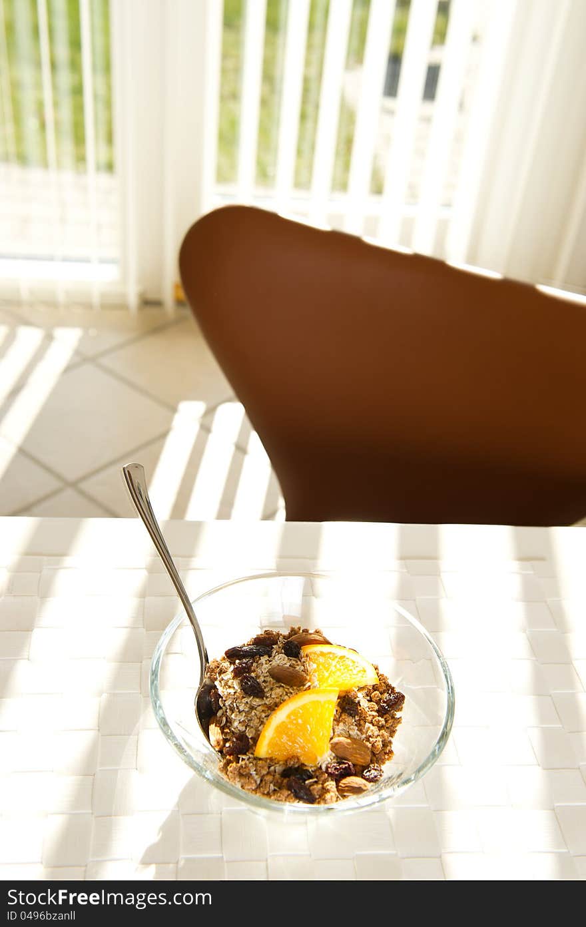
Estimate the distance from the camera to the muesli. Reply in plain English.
The muesli sits 727 mm from the camera.
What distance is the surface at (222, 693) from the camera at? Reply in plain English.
The surface at (222, 693) lies at roughly 751 mm from the camera.
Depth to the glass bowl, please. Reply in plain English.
The range from the camera to the glass bowl is 819 mm.
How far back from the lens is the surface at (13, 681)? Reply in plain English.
The distance from the camera to the surface at (13, 681) is 789 mm.
